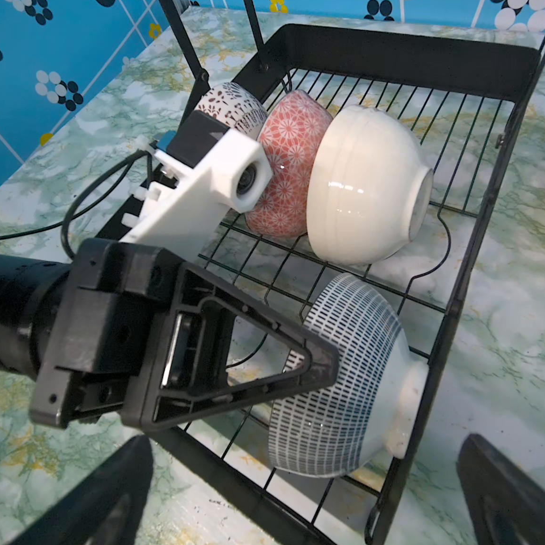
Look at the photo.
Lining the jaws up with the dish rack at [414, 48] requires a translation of 12.2 centimetres to the right and 13.5 centimetres up.
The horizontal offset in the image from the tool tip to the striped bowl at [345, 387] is 2.2 centimetres to the right.
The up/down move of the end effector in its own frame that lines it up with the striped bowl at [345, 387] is 2.4 centimetres down.
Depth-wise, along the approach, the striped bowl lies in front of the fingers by 4.8 centimetres.
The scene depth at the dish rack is 33.7 centimetres.
